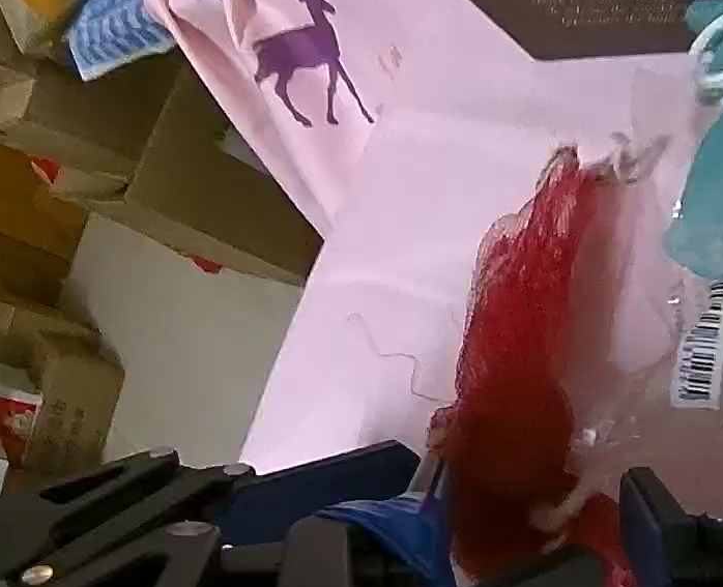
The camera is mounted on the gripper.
Q1. Say whether the point at (117, 523) sits closer to the lens than the point at (480, 60) does. Answer in JSON.
A1. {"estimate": true}

Q2. Say whether the point at (338, 20) sits closer to the lens than the point at (434, 233) does. Answer in JSON.
A2. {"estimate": false}

Q3. Say whether the point at (285, 288) sits closer to the lens than the point at (155, 159) does. Answer in JSON.
A3. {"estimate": false}

Q4. What's the z-distance of the point at (578, 557) from the camera, in cm? Answer in JSON.
A4. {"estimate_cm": 12.6}

Q5. For the log: distance between the point at (434, 233) and the point at (338, 20), in cm? Answer in JSON.
A5. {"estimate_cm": 22.8}

Q6. How far do you reckon the point at (480, 60) is from the point at (117, 523), in cm? Answer in JSON.
A6. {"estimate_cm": 19.6}

